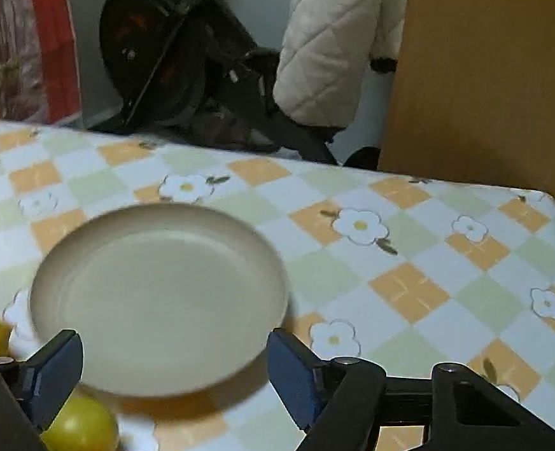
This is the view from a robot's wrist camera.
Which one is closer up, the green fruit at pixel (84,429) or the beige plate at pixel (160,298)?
green fruit
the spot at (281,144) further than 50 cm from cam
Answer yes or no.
Yes
